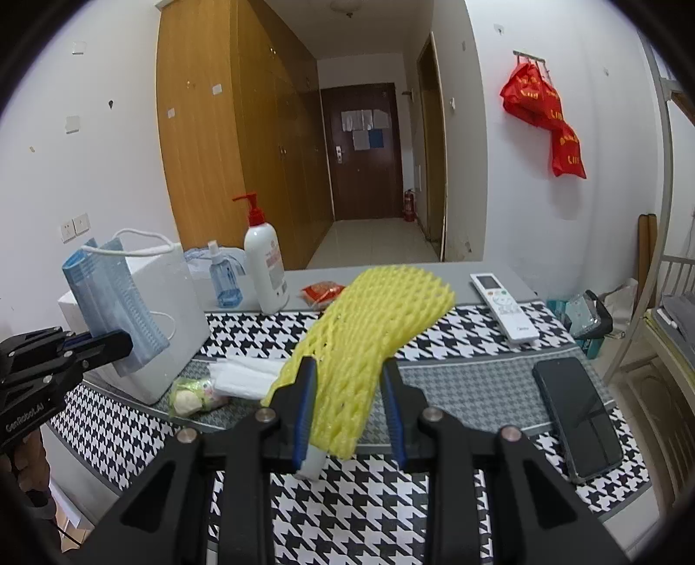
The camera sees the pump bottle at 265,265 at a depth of 40 centimeters.
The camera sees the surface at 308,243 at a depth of 258 centimeters.
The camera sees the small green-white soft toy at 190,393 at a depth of 25 centimeters.
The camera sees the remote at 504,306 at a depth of 35 centimeters.
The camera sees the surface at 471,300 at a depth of 41 centimeters.
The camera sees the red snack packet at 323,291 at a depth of 44 centimeters.
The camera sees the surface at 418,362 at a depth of 31 centimeters.
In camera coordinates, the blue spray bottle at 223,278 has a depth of 45 centimeters.
